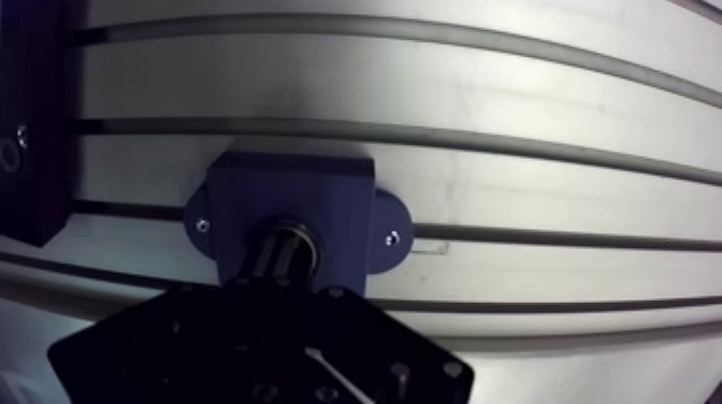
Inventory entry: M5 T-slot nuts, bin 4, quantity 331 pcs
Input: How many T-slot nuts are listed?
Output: The entry lists 331 pcs of T-slot nuts.
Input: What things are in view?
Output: A purple-blue block with screwed-down tabs, a dark cylindrical part, a black gripper, a slotted metal surface and a dark block at the left edge.
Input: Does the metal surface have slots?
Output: Yes, several long ones.
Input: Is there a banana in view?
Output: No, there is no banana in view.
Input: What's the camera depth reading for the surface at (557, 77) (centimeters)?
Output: About 17.6 cm.
